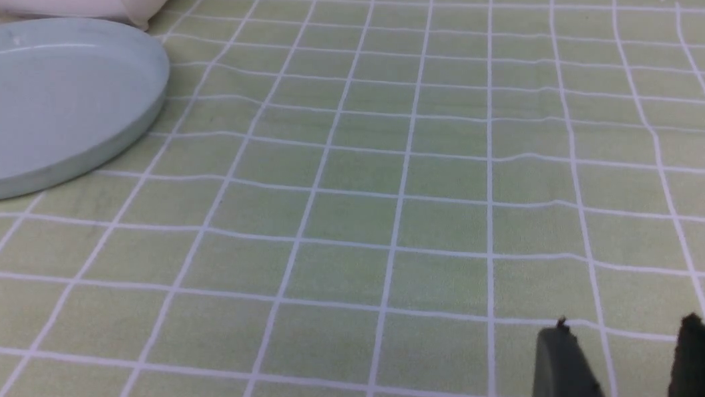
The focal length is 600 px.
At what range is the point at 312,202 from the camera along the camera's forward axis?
0.325 m

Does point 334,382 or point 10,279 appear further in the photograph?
point 10,279

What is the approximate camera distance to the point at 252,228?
0.312m

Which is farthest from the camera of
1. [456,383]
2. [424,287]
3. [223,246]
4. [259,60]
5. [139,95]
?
[259,60]

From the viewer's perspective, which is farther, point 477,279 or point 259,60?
point 259,60

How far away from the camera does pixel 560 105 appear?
0.386 meters

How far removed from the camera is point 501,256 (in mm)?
289

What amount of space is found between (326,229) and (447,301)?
0.075 meters

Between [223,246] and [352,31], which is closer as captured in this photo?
[223,246]

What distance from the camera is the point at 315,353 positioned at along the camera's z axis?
253 mm

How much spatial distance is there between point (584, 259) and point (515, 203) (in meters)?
0.049

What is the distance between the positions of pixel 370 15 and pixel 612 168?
24.1cm

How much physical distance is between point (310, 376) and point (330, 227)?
0.087 meters

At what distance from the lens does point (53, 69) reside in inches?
17.03

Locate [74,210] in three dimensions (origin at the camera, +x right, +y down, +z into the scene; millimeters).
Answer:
(-145, 6, 328)

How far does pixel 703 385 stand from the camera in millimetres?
93

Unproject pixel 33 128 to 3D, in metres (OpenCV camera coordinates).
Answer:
(-0.191, -0.041, 0.380)

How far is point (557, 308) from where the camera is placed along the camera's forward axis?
0.264m

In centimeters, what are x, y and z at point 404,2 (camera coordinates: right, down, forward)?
(4.3, -16.1, 50.6)

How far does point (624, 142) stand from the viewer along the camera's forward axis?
35.4cm

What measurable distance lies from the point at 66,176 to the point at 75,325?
0.104m

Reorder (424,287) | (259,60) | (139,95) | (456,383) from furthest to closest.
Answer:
(259,60) > (139,95) > (424,287) > (456,383)

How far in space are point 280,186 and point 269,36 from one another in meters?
0.180
